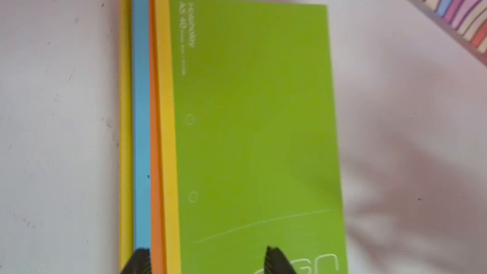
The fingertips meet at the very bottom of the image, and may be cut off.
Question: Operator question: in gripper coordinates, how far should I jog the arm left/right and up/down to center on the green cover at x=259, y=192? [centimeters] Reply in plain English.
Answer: To center the green cover at x=259, y=192 on the tool axis, the gripper moves 3.9 centimeters to the right and 7.1 centimeters down.

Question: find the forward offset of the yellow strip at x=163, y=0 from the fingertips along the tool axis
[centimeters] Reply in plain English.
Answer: Along the tool axis, the yellow strip at x=163, y=0 sits beyond the tool tip by 14.0 centimeters.

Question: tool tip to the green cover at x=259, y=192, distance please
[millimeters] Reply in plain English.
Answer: The Euclidean distance from the gripper fingertips to the green cover at x=259, y=192 is 133 millimeters.

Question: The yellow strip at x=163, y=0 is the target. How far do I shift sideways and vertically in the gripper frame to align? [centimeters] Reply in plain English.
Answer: The in-plane displacement from the gripper axis to the yellow strip at x=163, y=0 amounts to 2.7 centimeters to the left and 5.0 centimeters up.

